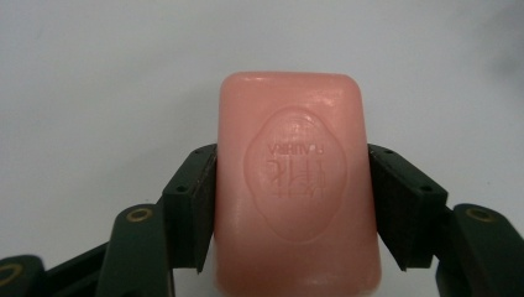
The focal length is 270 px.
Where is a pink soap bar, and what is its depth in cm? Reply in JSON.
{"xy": [297, 246], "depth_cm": 7.3}
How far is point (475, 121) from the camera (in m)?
0.149
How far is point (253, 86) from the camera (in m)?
0.082
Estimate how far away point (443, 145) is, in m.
0.143
